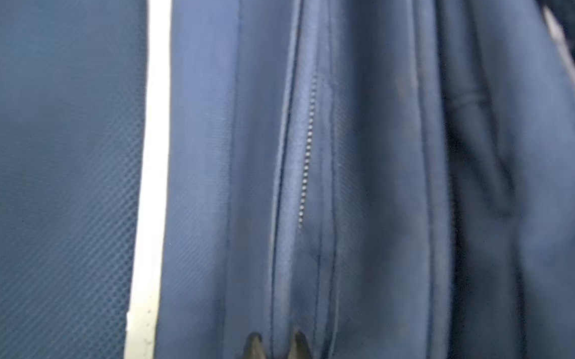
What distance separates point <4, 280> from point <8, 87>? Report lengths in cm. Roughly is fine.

about 6 centimetres

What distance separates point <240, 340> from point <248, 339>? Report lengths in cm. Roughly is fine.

about 1 centimetre

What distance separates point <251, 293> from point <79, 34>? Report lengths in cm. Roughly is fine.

about 10 centimetres

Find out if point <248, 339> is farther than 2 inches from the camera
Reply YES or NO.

YES

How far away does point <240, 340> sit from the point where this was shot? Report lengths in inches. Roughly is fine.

about 4 inches

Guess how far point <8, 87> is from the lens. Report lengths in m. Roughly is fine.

about 0.11 metres

